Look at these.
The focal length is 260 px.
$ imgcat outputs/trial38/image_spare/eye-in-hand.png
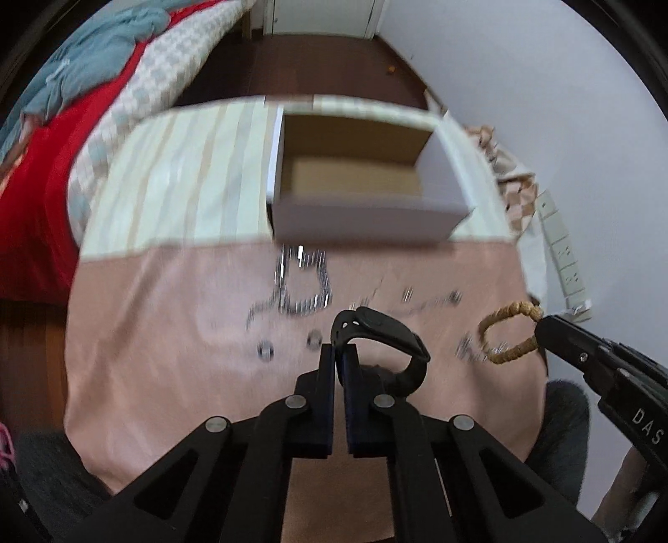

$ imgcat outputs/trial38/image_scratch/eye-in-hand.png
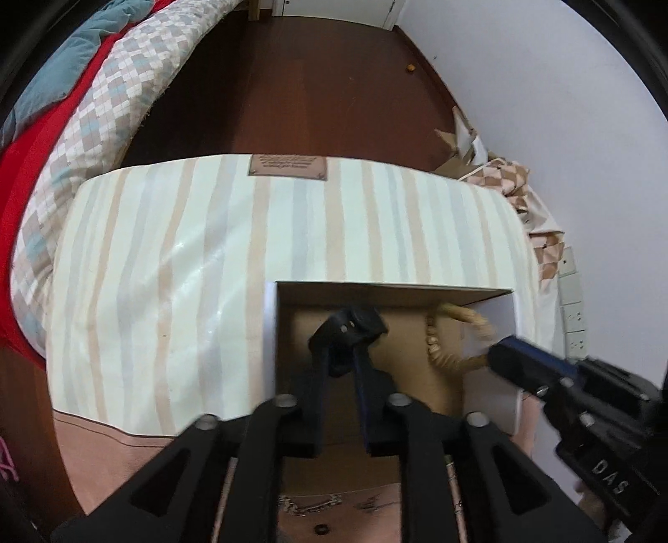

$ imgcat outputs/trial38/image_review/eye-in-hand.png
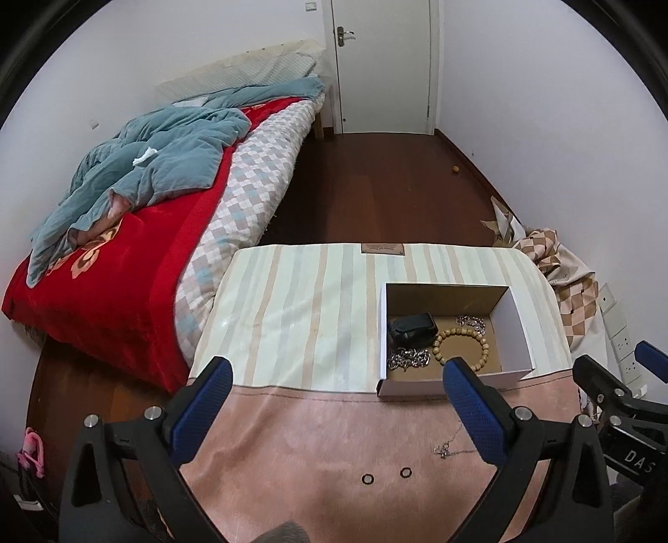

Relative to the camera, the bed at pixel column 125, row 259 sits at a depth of 38.2 centimeters.
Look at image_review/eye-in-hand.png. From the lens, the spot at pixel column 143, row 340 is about 36.6 centimeters away.
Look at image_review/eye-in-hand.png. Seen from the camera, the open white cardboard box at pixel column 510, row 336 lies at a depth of 27.0 centimeters.
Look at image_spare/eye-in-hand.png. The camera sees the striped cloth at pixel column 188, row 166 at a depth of 24.5 centimeters.
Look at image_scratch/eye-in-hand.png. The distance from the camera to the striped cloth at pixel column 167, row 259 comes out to 17.7 centimeters.
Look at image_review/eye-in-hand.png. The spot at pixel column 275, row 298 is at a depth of 37.8 centimeters.
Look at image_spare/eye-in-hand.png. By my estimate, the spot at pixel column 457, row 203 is 22.4 centimeters from the camera.
